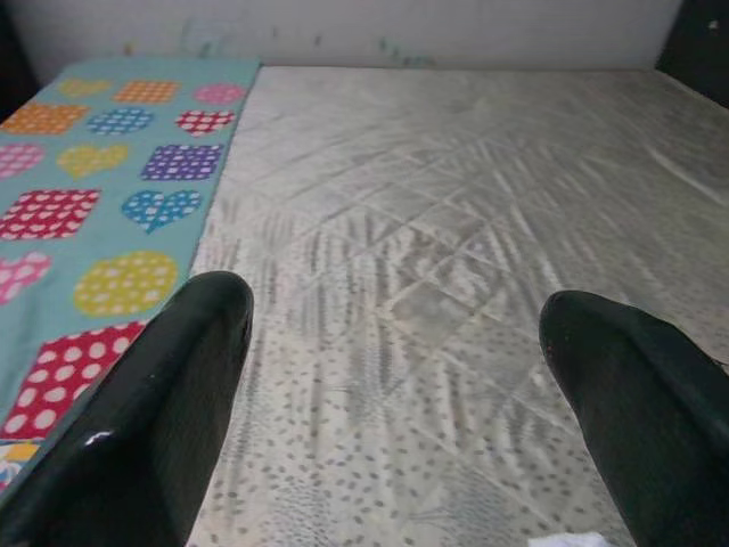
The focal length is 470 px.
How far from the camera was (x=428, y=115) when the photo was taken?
3.572 ft

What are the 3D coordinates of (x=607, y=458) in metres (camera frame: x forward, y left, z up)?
(0.078, -0.041, -0.031)

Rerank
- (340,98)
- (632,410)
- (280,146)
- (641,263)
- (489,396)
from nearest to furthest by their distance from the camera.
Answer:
(632,410)
(489,396)
(641,263)
(280,146)
(340,98)

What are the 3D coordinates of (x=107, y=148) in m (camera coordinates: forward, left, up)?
(0.892, 0.501, 0.247)

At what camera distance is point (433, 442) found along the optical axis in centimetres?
46.7

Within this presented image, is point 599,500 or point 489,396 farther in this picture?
point 489,396

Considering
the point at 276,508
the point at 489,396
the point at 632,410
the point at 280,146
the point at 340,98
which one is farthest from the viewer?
the point at 340,98

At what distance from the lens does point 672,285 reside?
0.665 metres

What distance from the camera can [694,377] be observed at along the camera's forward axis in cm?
6.4

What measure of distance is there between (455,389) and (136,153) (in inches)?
29.41

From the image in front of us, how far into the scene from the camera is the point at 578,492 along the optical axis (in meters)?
0.433

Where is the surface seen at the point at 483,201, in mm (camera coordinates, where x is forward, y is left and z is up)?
(810, -204, 131)

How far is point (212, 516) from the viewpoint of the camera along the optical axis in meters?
0.410

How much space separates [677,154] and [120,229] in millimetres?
1110

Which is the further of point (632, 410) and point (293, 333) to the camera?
point (293, 333)

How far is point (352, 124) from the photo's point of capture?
102.7cm

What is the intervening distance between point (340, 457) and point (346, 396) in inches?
2.77

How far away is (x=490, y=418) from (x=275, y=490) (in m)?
0.228

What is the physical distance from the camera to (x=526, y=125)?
106.8cm

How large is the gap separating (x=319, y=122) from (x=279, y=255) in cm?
46.9

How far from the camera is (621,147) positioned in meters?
1.009

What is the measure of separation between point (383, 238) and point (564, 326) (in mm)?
630

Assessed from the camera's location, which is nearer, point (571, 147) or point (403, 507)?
point (403, 507)
